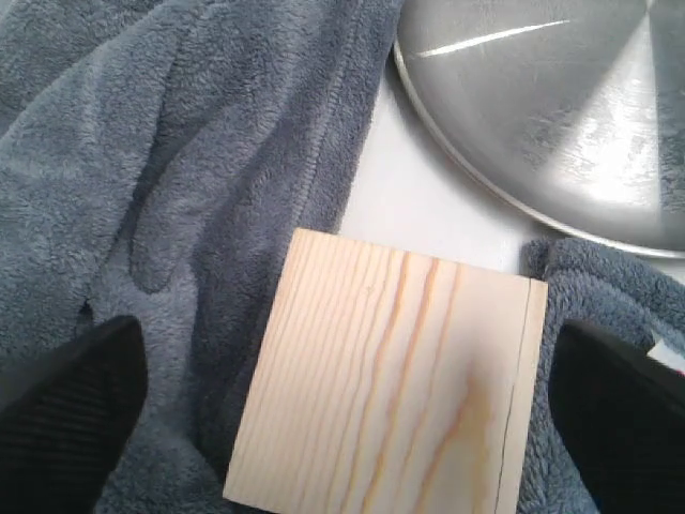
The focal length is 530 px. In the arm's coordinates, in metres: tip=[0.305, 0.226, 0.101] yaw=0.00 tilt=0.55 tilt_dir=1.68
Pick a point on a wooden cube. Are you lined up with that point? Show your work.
Wooden cube: pixel (395, 384)
Spot straight below the gripper: (353, 373)
Offset right in the image ≈ 0.012 m
Offset up in the image ≈ -0.003 m
Image right, in the arm's axes = (cos(yaw), sin(yaw)) = (cos(0.00), sin(0.00)) = (1.000, 0.000)
Image up, in the arm's axes = (-sin(yaw), cos(yaw)) = (0.000, 1.000)
Move = offset right × image right + offset up × image up = 0.012 × (1.000, 0.000) + (-0.003) × (0.000, 1.000) = (0.012, -0.003) m
Target = tip + move = (0.305, 0.226) + (0.012, -0.003) = (0.317, 0.223) m
Distance to move = √(0.012² + (-0.003)²) = 0.012 m
Lined up (within 0.02 m)? 0.012 < 0.02, so yes
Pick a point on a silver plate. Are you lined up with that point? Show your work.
Silver plate: pixel (546, 108)
Spot straight below the gripper: (353, 373)
Offset right in the image ≈ 0.090 m
Offset up in the image ≈ 0.120 m
Image right, in the arm's axes = (cos(yaw), sin(yaw)) = (cos(0.00), sin(0.00)) = (1.000, 0.000)
Image up, in the arm's axes = (-sin(yaw), cos(yaw)) = (0.000, 1.000)
Move = offset right × image right + offset up × image up = 0.090 × (1.000, 0.000) + 0.120 × (0.000, 1.000) = (0.090, 0.120) m
Target = tip + move = (0.305, 0.226) + (0.090, 0.120) = (0.395, 0.346) m
Distance to move = √(0.090² + 0.120²) = 0.150 m
Lined up (within 0.02 m)? 0.150 ≥ 0.02, so no
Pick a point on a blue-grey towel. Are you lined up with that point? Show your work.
Blue-grey towel: pixel (215, 161)
Spot straight below the gripper: (353, 373)
Offset right in the image ≈ -0.063 m
Offset up in the image ≈ 0.085 m
Image right, in the arm's axes = (cos(yaw), sin(yaw)) = (cos(0.00), sin(0.00)) = (1.000, 0.000)
Image up, in the arm's axes = (-sin(yaw), cos(yaw)) = (0.000, 1.000)
Move = offset right × image right + offset up × image up = -0.063 × (1.000, 0.000) + 0.085 × (0.000, 1.000) = (-0.063, 0.085) m
Target = tip + move = (0.305, 0.226) + (-0.063, 0.085) = (0.242, 0.311) m
Distance to move = √((-0.063)² + 0.085²) = 0.106 m
Lined up (within 0.02 m)? 0.106 ≥ 0.02, so no
